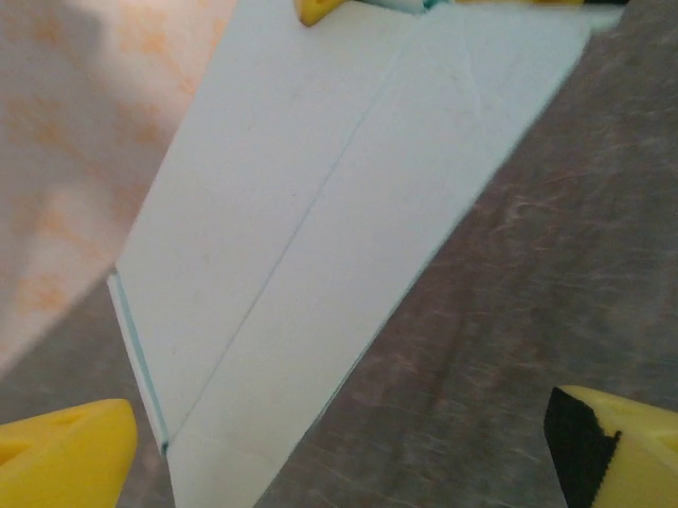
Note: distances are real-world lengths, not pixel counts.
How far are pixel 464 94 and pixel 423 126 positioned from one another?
1.0 cm

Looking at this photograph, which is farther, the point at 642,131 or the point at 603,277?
the point at 642,131

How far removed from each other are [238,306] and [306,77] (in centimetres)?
6.9

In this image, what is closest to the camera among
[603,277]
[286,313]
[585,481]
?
[585,481]

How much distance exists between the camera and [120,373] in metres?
0.372

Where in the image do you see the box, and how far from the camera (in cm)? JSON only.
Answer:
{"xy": [319, 213], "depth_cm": 10.5}

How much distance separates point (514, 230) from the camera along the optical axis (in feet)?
0.889

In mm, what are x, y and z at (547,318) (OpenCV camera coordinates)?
(117, 35, 228)

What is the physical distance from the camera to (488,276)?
26.0 centimetres

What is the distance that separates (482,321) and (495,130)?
18.7cm

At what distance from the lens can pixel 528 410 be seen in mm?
206

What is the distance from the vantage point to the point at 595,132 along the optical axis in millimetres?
286

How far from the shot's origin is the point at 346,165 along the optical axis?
0.101 metres

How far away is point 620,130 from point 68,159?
499 mm

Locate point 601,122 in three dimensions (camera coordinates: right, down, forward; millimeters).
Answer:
(188, -93, 290)

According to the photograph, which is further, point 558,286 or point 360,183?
point 558,286

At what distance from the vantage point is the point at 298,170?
0.114 metres

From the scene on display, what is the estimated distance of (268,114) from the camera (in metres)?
0.130
